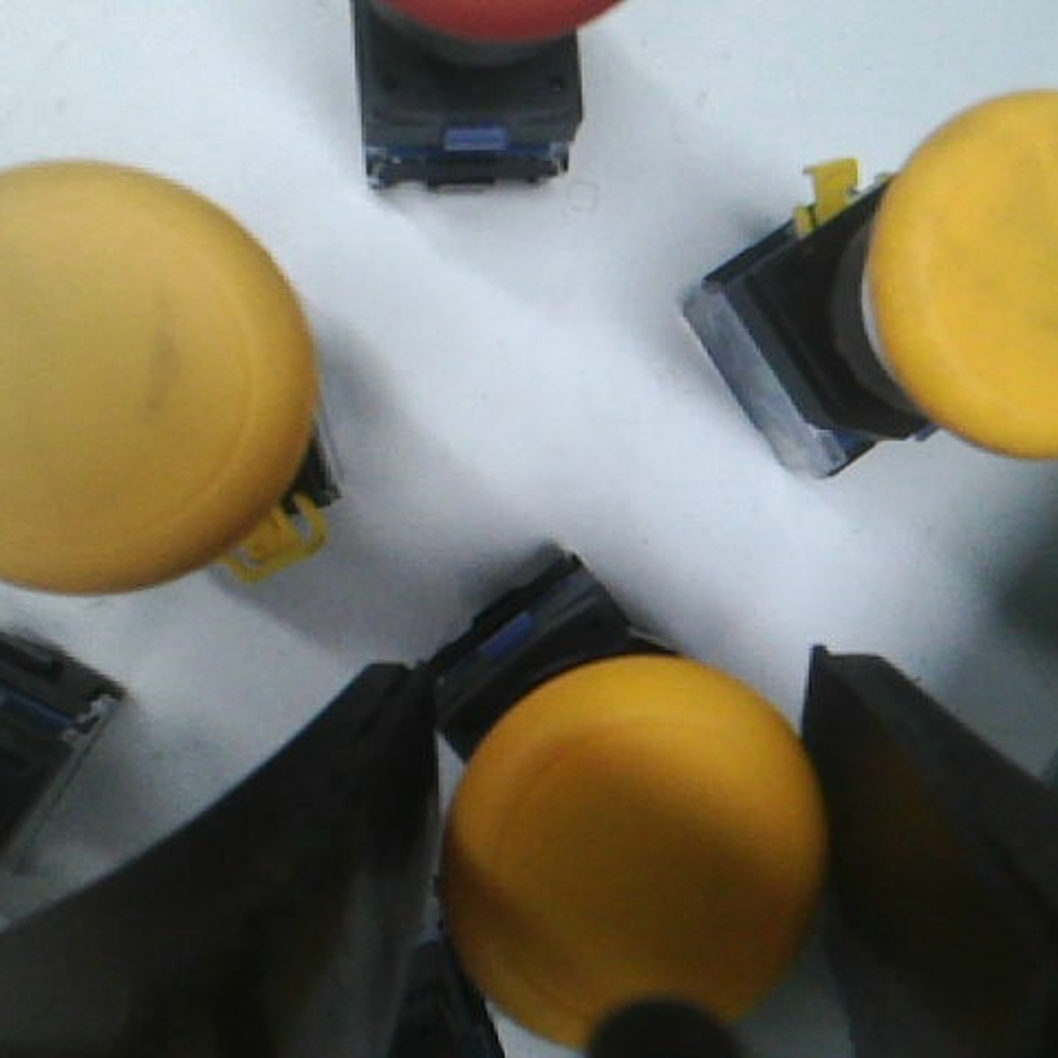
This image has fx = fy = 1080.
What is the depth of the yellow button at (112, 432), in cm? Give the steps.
True size ~ 3.7 cm
Endpoints: (112, 166), (112, 589)
Size in pixels = 589 - 166 = 423 px
Depth = focal length * true size / size in pixels = 1080 * 3.7 / 423 = 9.4 cm
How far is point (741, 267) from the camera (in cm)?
16.0
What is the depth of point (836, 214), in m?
0.147
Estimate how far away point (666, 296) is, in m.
0.181
